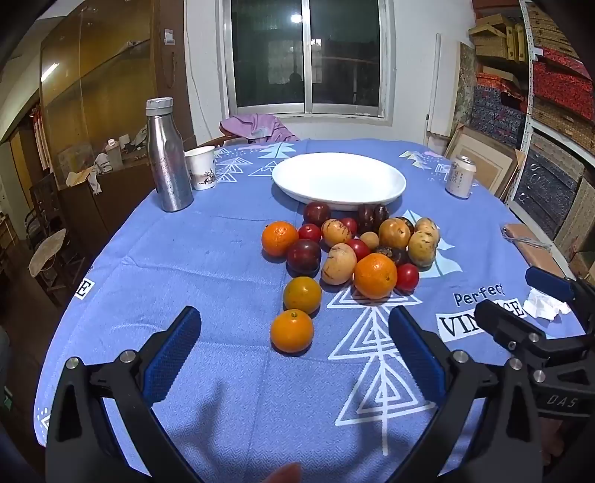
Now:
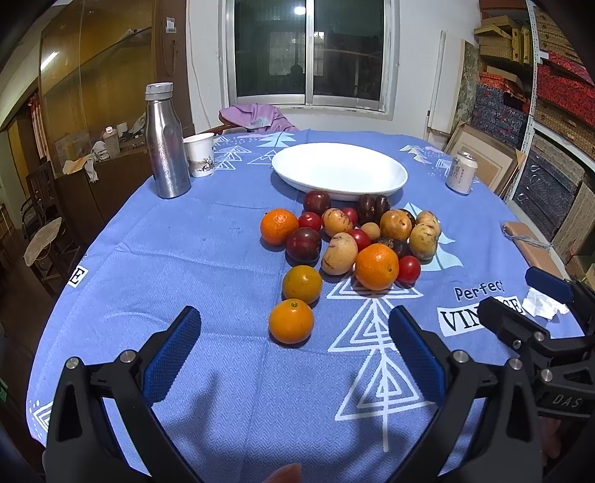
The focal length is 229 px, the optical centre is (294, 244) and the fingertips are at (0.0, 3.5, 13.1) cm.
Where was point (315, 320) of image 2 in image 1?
[316, 329]
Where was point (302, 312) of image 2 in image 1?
[302, 322]
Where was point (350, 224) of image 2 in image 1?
[349, 235]
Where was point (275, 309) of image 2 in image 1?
[276, 320]
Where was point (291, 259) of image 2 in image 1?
[292, 270]
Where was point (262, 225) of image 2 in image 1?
[263, 238]
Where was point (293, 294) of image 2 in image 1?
[293, 304]
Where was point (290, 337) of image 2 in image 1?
[291, 346]
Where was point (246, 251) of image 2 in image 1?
[248, 263]
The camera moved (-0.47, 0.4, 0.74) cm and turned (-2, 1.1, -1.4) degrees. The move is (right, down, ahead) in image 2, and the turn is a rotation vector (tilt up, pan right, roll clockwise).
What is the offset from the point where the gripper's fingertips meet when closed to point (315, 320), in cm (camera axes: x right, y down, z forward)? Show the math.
In image 1: (316, 329)
Lens distortion: small
Without the rotation = (316, 329) rotated by (2, -1.1, 1.4) degrees = (309, 320)
Disparity in x = 309 − 315 = -6 px, too small to triangulate
Depth by eye ≈ 20.7 cm
Right of the camera ≈ 2.0 cm
Down from the camera ≈ 7.1 cm
Offset = (right, down, depth) − fingertips = (2.0, 7.1, 20.7) − (0.0, 3.5, 13.1) = (2.0, 3.6, 7.6) cm
Would the fingertips close on that exact spot? no
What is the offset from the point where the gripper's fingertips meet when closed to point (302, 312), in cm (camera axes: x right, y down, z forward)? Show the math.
In image 1: (302, 322)
Lens distortion: small
Without the rotation = (302, 322) rotated by (2, -1.1, 1.4) degrees = (296, 313)
Disparity in x = 296 − 302 = -6 px, too small to triangulate
Depth by eye ≈ 17.4 cm
Right of the camera ≈ 0.7 cm
Down from the camera ≈ 5.3 cm
Offset = (right, down, depth) − fingertips = (0.7, 5.3, 17.4) − (0.0, 3.5, 13.1) = (0.7, 1.8, 4.3) cm
Would the fingertips close on that exact spot? no
